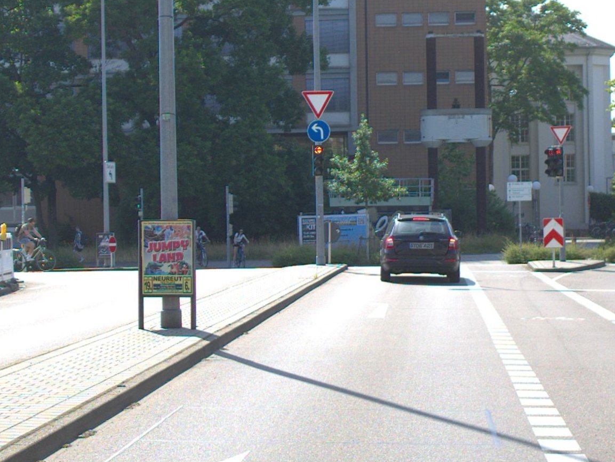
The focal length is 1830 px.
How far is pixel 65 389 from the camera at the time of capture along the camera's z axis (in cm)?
1407

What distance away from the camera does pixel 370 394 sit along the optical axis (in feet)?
50.1

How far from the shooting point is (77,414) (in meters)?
12.5

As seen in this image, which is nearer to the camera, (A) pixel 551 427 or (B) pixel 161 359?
(A) pixel 551 427

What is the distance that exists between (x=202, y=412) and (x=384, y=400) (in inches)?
67.4

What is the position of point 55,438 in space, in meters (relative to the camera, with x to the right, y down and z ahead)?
(-1.55, 1.27, 11.24)

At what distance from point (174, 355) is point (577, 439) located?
6032mm

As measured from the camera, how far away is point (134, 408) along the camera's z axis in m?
13.8

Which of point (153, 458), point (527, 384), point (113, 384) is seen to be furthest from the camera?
point (527, 384)

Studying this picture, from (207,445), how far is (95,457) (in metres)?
0.95

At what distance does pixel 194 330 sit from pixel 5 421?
8881 millimetres

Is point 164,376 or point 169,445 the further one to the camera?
point 164,376

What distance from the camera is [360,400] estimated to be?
14.8 meters

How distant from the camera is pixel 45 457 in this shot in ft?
35.2

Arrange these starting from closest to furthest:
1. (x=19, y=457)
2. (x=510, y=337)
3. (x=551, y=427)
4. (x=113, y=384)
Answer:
(x=19, y=457) < (x=551, y=427) < (x=113, y=384) < (x=510, y=337)

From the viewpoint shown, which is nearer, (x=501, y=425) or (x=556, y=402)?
(x=501, y=425)

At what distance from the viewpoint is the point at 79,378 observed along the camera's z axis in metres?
15.0

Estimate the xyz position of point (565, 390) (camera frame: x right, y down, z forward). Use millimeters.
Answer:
(2229, 1373, 15870)

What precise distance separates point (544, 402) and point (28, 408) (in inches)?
171

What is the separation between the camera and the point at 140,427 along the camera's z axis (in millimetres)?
12906

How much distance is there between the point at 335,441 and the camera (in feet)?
39.6

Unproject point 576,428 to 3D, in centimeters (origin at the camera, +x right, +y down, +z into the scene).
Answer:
(191, 139, 1302)

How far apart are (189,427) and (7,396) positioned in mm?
1584
